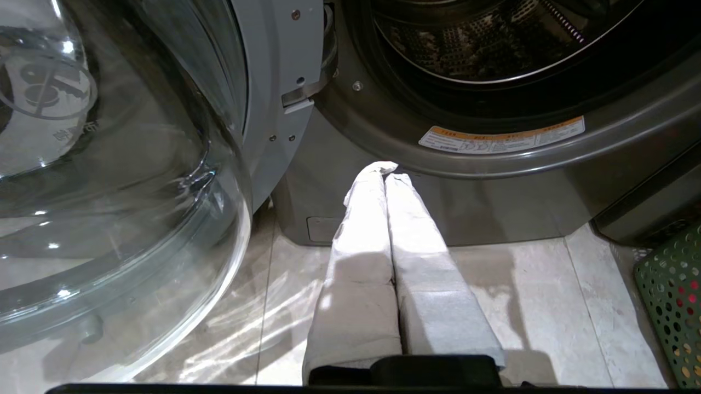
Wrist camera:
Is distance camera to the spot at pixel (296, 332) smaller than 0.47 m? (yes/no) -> no
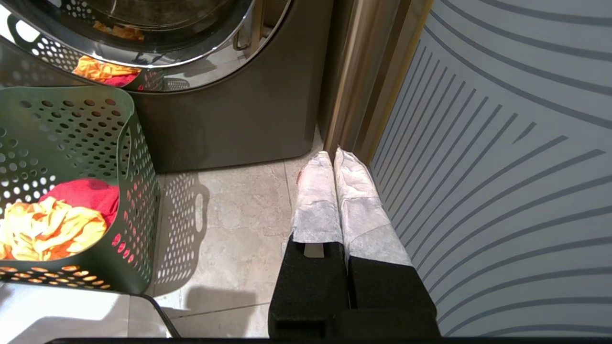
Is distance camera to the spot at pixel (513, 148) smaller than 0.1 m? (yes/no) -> no
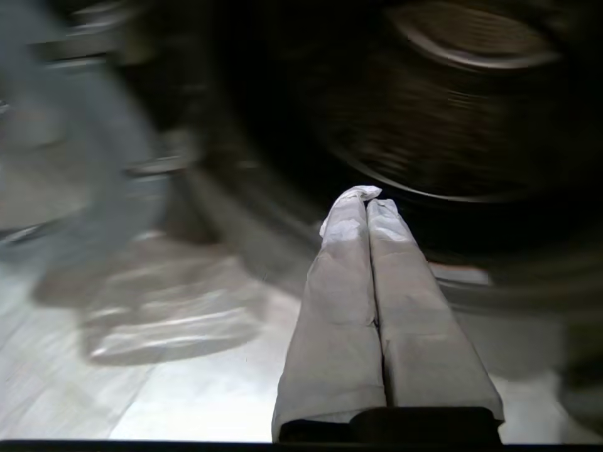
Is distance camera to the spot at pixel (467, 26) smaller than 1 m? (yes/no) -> yes
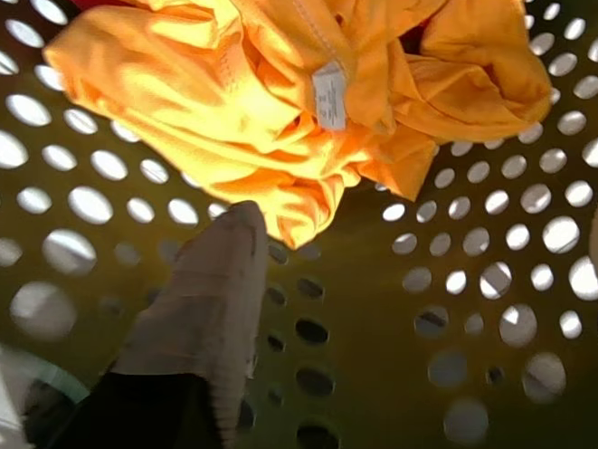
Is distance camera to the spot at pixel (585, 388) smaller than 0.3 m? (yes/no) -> yes
